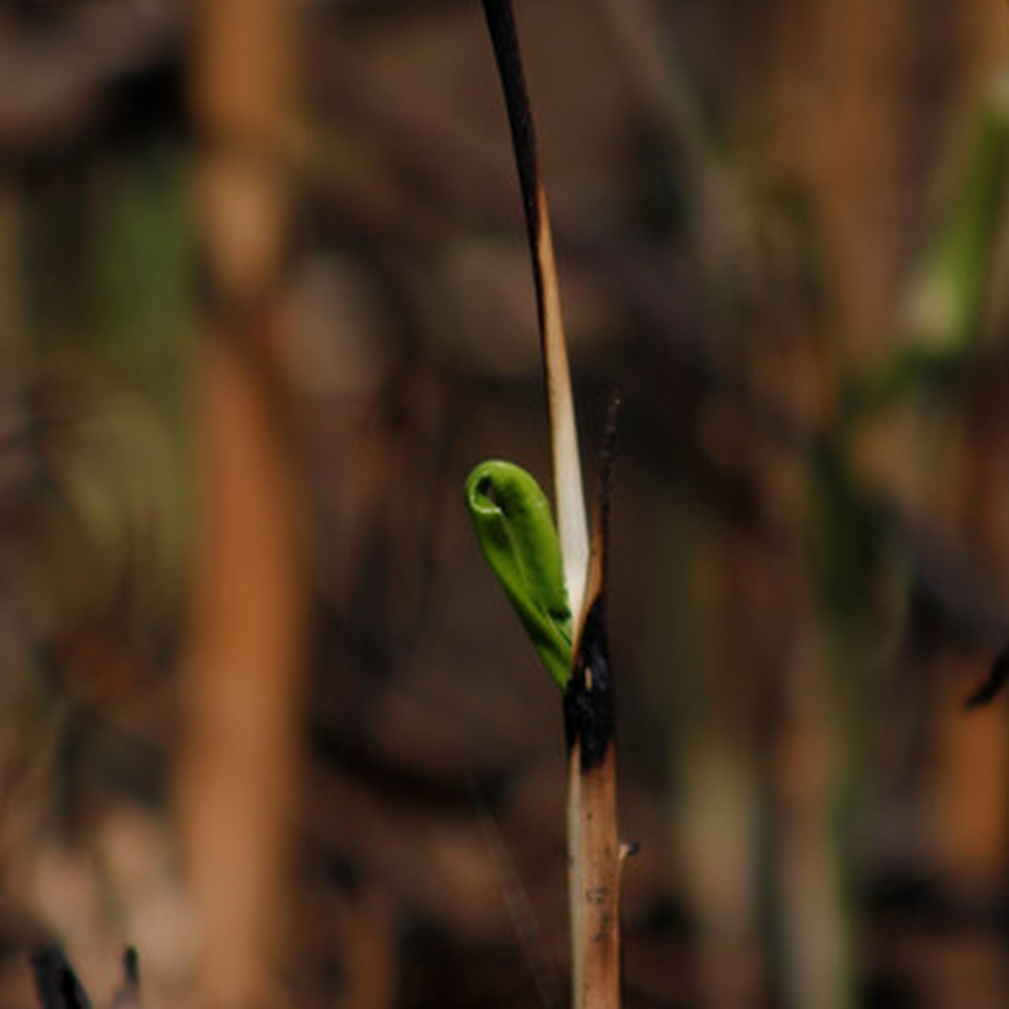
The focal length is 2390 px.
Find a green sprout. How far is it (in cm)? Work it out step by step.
Location: (525, 556)
Endpoints: (489, 461), (567, 682)
Size in pixels = sqrt((567 - 489)^2 + (682 - 461)^2) = 234 px
True size ≈ 2.5 cm
Distance = focal length * true size / size in pixels = 2390 * 2.5 / 234 = 25.5 cm
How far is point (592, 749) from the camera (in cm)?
24.7
